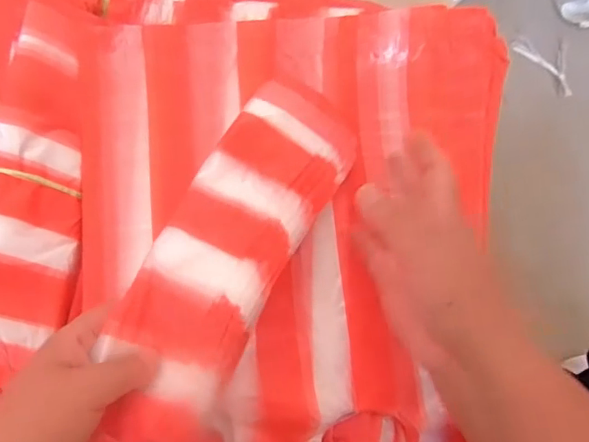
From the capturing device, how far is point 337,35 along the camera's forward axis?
0.444 m

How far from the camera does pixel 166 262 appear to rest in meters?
0.310

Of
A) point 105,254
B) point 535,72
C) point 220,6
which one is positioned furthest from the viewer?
point 535,72

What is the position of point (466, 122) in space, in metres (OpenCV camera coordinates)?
(0.136, -0.077, 0.449)

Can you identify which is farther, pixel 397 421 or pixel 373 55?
pixel 373 55

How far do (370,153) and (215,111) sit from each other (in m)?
0.137

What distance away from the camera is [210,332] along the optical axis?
0.300m

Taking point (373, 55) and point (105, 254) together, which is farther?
point (373, 55)

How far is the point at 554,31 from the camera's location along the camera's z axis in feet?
3.562

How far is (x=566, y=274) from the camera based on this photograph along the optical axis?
997mm

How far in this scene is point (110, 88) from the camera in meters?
0.412

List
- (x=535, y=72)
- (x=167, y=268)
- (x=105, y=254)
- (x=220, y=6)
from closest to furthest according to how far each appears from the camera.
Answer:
(x=167, y=268), (x=105, y=254), (x=220, y=6), (x=535, y=72)

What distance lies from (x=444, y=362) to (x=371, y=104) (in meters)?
0.234

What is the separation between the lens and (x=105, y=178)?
395 mm

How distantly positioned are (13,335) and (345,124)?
320 mm

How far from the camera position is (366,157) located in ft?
1.476

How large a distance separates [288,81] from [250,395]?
26.1cm

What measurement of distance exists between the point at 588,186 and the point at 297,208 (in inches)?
33.93

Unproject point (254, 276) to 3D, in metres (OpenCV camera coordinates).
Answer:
(-0.028, 0.037, 0.320)

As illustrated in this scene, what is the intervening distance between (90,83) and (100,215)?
112mm

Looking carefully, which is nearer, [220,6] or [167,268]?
[167,268]

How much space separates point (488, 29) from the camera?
17.88 inches

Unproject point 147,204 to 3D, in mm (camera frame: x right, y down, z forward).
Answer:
(-122, -14, 397)
